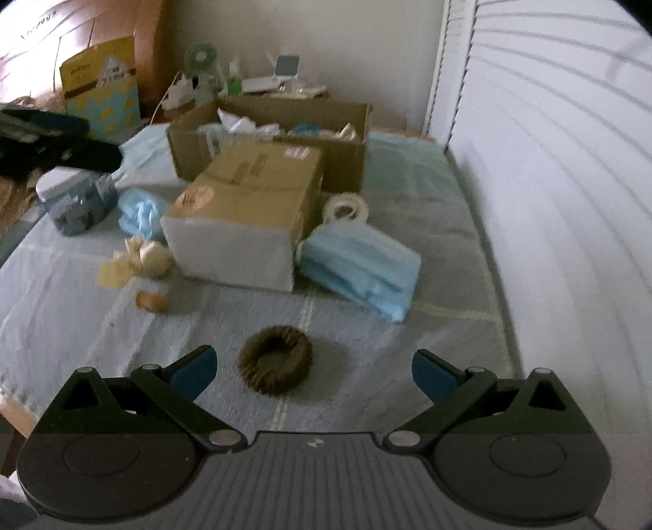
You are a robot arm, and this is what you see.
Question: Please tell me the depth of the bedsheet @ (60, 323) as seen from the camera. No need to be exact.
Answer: 19 cm

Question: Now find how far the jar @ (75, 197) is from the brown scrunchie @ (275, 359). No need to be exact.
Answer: 29 cm

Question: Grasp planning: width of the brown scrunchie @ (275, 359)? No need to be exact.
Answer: 5 cm

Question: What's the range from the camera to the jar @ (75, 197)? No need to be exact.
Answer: 25 cm

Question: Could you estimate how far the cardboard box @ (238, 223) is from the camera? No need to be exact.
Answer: 18 cm

